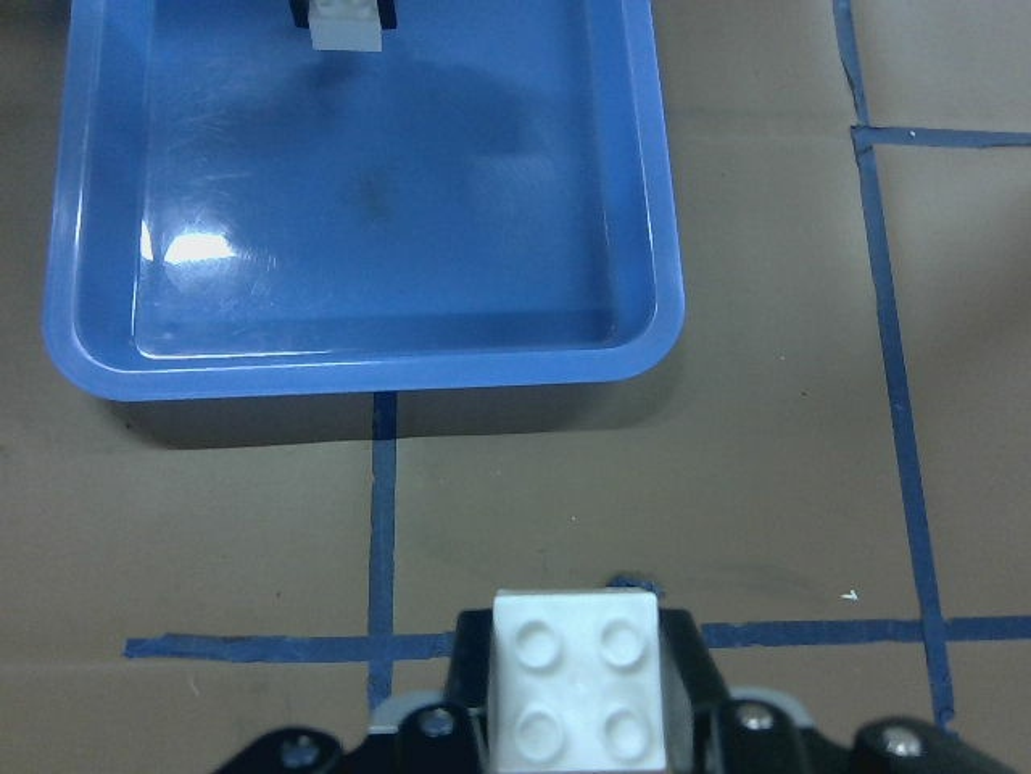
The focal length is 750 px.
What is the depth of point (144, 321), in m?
0.331
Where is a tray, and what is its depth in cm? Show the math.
Position in the image: (653, 244)
Endpoints: (52, 219), (675, 219)
Apparent size = 675 - 52 = 623 px
True size ≈ 26.1 cm
Distance = focal length * true size / apparent size = 750 * 26.1 / 623 = 31.4 cm
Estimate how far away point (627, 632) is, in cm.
14.6
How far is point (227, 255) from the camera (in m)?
0.341
